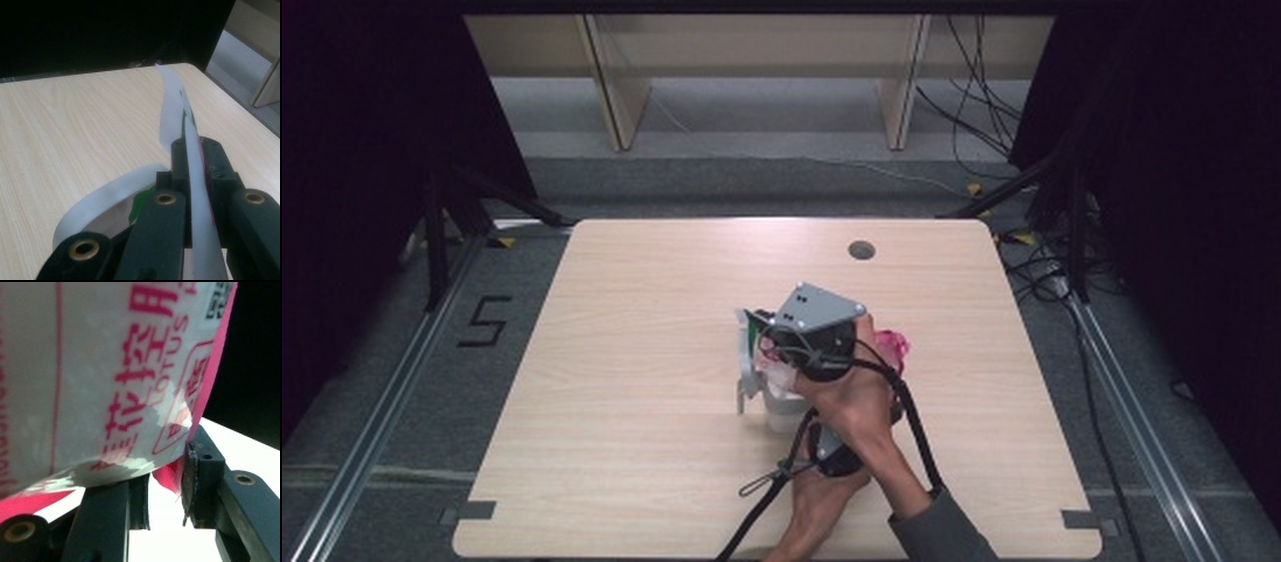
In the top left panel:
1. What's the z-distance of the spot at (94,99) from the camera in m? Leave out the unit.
0.454
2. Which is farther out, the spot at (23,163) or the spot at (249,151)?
spot at (249,151)
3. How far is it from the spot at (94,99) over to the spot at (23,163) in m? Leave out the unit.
0.166
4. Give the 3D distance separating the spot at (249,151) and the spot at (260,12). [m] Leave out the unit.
1.417
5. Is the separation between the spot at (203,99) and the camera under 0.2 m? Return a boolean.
false
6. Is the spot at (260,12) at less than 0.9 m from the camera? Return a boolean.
false
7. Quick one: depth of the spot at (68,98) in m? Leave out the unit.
0.443
